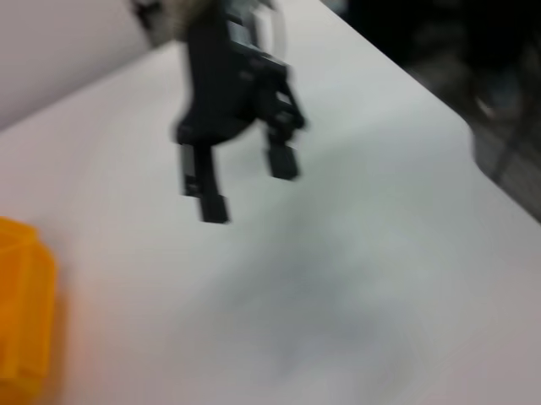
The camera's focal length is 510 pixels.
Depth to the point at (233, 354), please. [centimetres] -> Around 36.0 centimetres
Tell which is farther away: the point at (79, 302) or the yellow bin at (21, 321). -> The point at (79, 302)
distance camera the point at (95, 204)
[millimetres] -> Around 519 millimetres
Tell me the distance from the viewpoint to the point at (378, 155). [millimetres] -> Around 431 millimetres
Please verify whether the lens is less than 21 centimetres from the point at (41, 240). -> No
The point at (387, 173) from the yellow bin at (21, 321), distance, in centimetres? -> Around 29.8 centimetres
